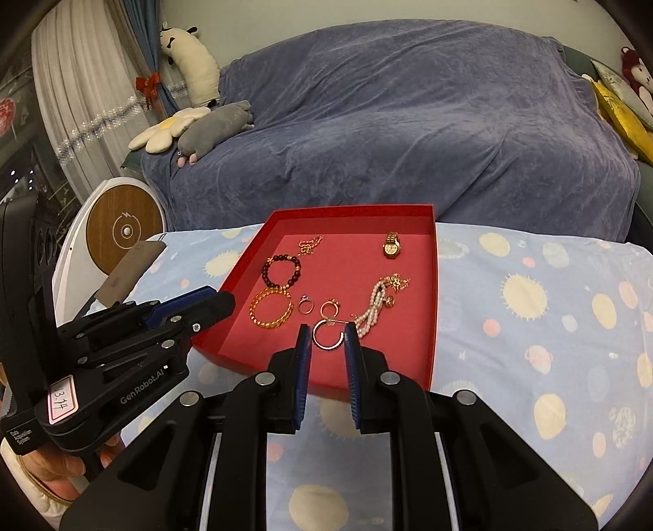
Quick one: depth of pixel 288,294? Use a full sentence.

As far as I can tell, pixel 288,294 is 32 cm from the camera.

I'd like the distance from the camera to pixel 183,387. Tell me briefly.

Pixel 183,387 appears at a camera distance of 25 cm.

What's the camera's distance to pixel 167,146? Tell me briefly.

In camera coordinates, pixel 167,146 has a depth of 99 cm.

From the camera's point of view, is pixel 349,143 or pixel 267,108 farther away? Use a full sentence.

Ranking pixel 267,108 and pixel 349,143 by depth, the farther comes out as pixel 267,108.

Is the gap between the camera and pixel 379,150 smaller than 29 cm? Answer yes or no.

no

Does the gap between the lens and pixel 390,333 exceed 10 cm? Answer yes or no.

yes

